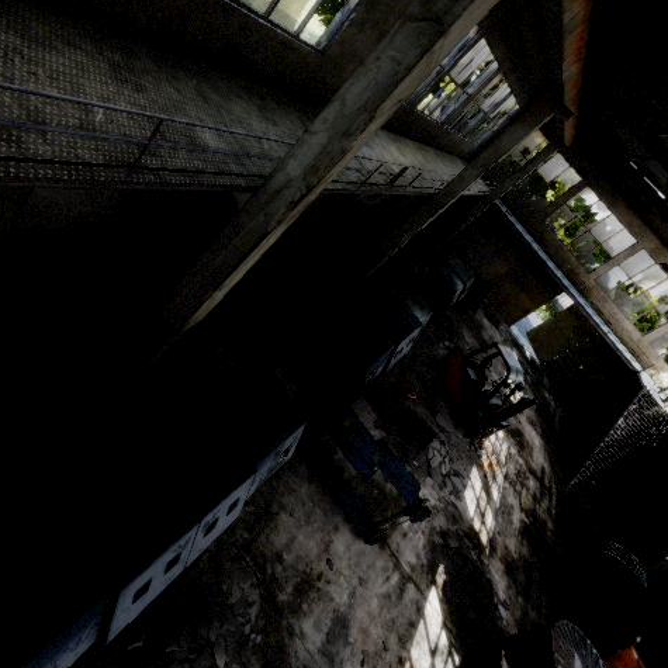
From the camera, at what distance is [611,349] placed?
24.4 m

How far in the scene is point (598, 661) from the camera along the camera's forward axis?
9.21 meters

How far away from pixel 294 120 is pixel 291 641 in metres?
8.58

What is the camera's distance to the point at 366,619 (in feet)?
26.8

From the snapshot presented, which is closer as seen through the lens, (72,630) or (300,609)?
(72,630)

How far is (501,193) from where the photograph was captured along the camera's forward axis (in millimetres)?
21507

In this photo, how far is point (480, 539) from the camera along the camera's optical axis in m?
12.1

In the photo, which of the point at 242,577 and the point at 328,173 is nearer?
the point at 328,173

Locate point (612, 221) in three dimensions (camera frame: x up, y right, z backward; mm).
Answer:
(16497, 40185, -65741)

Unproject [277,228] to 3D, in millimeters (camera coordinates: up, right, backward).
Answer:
(1383, -741, -5756)

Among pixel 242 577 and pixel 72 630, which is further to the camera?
pixel 242 577

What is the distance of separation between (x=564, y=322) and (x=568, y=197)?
734cm

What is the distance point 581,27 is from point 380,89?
452 centimetres

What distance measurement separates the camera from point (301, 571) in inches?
306

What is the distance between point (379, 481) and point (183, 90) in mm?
8671

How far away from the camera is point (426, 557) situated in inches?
402

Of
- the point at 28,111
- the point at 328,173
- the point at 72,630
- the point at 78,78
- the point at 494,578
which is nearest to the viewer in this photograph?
the point at 28,111

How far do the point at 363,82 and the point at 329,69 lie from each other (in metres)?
5.09

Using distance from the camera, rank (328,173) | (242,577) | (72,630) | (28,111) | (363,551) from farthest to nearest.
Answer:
(363,551) > (242,577) > (328,173) > (72,630) > (28,111)

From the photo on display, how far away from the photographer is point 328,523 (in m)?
8.77

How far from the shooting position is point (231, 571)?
272 inches

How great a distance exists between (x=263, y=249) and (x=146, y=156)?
2.14m

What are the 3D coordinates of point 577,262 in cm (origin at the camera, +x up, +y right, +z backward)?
(385, 1275, -2394)
